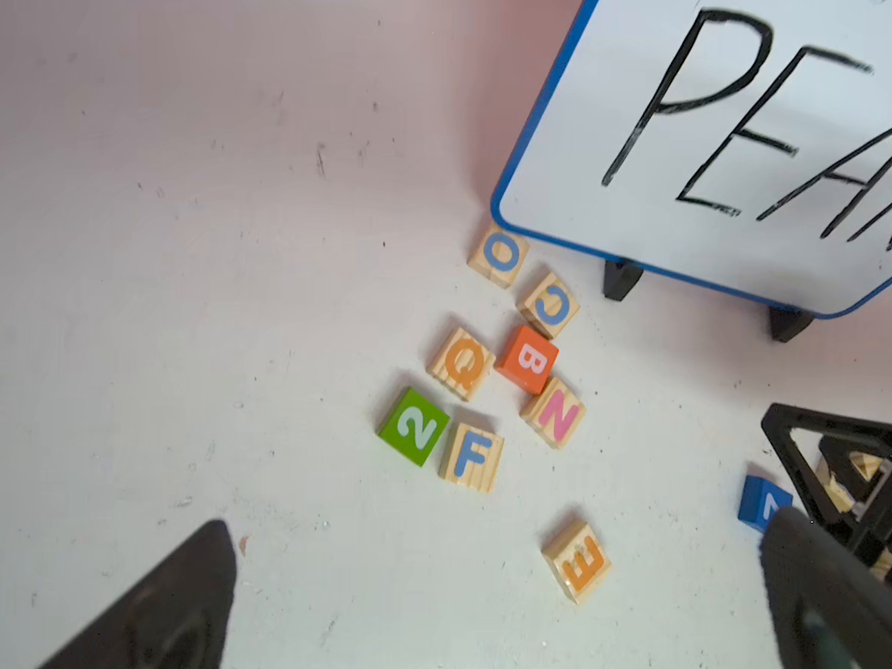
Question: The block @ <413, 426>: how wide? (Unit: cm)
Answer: About 3.0 cm

